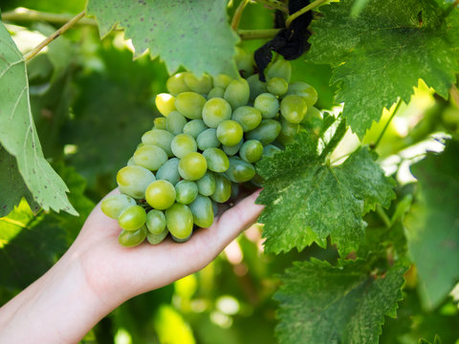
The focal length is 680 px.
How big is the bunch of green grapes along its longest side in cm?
From one end to the other, the bunch of green grapes is roughly 16.3 centimetres.

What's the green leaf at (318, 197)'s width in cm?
Side to side, the width of the green leaf at (318, 197) is about 9.2 centimetres.

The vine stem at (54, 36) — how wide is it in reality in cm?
Edge to edge, the vine stem at (54, 36) spans 0.3 centimetres.

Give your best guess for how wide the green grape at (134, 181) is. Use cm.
The span of the green grape at (134, 181) from edge to edge is 2.1 centimetres.

